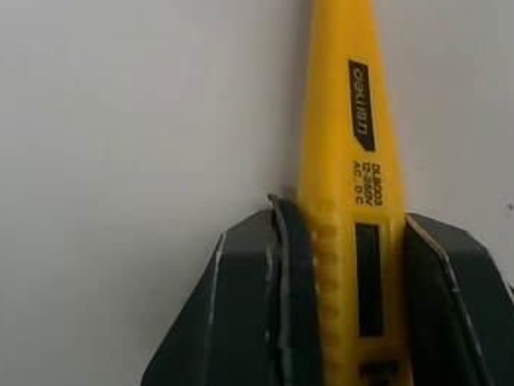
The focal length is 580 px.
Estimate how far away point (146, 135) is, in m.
0.101
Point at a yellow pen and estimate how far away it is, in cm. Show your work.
Location: (342, 75)
Opposite edges: (299, 212), (403, 205)
Size in the image = √((403 - 299)² + (212 - 205)²) = 104 px
Real size ≈ 1.8 cm
Depth = focal length × real size / size in the image = 580 × 1.8 / 104 = 10.0 cm
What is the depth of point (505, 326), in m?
0.065
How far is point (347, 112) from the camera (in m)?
0.098
